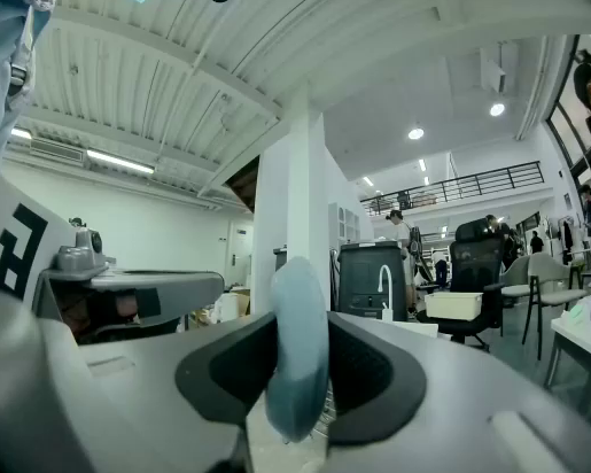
Question: the camera and point (419,130) more than 24 feet apart? Write 1 for yes and 0 for no.
Answer: 0

Question: How far away from the viewer does point (301,217) sit? No need to be exact. Say it as you would aloud.
Answer: four feet

Question: From the camera's viewpoint, is point (434,132) closer in than point (220,115)? Write 1 for yes and 0 for no.
Answer: 0

